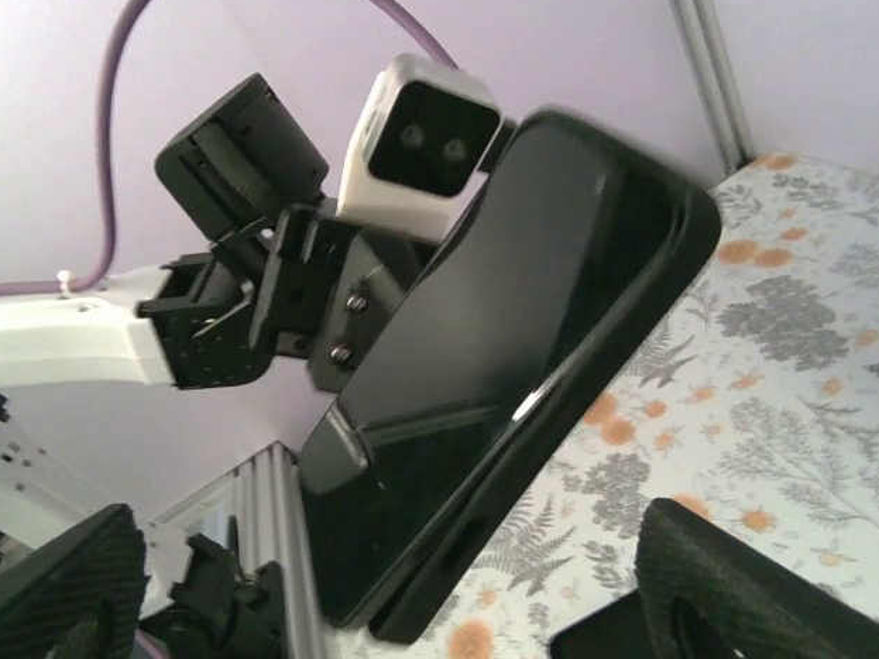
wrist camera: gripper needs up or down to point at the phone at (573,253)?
up
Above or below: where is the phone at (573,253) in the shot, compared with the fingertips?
above
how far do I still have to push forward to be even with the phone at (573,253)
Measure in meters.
0.055
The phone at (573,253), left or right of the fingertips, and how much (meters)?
right by 0.038
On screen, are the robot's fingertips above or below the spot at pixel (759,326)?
below
